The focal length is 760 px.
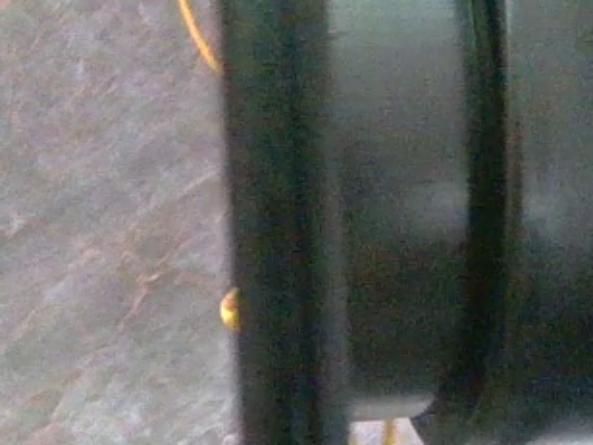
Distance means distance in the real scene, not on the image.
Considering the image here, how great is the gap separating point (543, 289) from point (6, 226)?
34.0 centimetres

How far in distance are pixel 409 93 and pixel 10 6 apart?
38.0cm

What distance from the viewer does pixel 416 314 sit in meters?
0.095

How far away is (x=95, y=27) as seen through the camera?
0.429m

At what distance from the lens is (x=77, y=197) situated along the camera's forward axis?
39.7 centimetres

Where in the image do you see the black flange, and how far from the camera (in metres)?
(285, 303), 0.041 metres

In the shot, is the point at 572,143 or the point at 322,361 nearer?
the point at 322,361

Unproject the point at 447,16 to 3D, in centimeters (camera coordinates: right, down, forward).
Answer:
(1.8, -2.4, 9.2)

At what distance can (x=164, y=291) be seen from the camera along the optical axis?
0.393 metres

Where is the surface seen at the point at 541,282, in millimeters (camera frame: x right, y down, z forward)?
(30, 7, 90)

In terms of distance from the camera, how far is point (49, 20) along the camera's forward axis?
42.3cm

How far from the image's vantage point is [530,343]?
0.306 feet

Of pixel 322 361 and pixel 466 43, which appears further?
pixel 466 43

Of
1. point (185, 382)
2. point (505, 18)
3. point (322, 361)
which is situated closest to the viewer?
point (322, 361)

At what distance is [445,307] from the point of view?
95 mm

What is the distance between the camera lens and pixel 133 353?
379 millimetres
